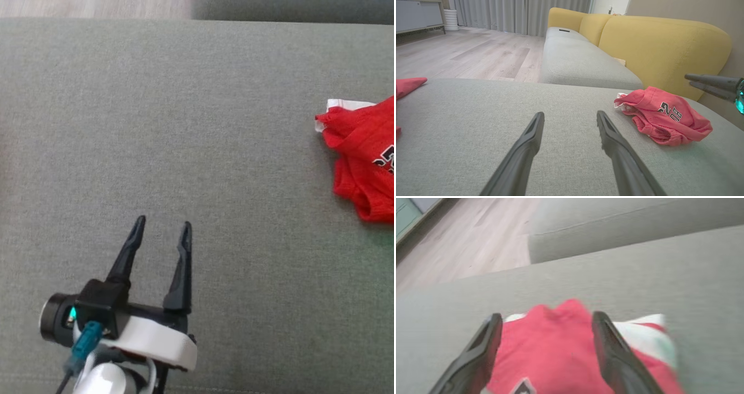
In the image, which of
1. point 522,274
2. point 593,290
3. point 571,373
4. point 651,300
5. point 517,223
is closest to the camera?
point 571,373

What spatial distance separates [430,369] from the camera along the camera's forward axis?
0.280 meters

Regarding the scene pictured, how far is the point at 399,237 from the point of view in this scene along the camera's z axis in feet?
6.209

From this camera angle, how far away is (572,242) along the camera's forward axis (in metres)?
0.518

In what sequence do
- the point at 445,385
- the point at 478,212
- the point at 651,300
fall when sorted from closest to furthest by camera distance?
the point at 445,385 < the point at 651,300 < the point at 478,212

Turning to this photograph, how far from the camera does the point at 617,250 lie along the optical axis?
32.7 centimetres

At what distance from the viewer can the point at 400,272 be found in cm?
173.7

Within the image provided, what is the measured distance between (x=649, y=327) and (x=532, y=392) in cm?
9.5

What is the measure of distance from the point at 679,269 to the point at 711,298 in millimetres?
51

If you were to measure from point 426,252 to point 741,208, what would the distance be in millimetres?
2100

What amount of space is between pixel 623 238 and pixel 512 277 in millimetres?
252

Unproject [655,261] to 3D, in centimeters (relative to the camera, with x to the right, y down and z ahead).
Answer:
(10.2, -4.1, 28.2)

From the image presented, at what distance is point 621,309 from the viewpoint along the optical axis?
0.243 m

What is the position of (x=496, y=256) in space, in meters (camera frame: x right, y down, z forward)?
(-0.431, -0.228, 1.278)

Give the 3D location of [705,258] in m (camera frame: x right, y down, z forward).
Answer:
(0.147, -0.041, 0.260)

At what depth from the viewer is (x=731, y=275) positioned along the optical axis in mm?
231

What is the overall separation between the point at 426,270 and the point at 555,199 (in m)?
1.410

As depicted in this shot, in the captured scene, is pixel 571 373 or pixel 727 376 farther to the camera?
pixel 727 376

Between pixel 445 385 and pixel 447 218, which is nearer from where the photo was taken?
pixel 445 385

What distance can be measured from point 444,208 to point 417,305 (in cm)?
274.1

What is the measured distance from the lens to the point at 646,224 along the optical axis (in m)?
0.461

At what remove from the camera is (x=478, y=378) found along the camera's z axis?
74 millimetres
